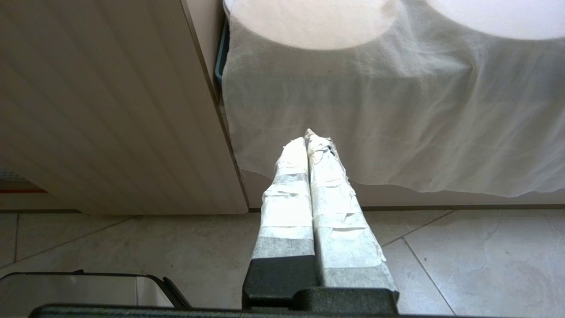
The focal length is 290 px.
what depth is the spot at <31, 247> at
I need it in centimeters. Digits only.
70.2
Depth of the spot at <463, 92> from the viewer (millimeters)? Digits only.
367
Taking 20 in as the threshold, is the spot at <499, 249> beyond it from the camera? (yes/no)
Yes
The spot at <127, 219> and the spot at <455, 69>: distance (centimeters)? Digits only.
77.7
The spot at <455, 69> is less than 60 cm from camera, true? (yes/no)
Yes
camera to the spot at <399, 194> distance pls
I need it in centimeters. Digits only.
61.7
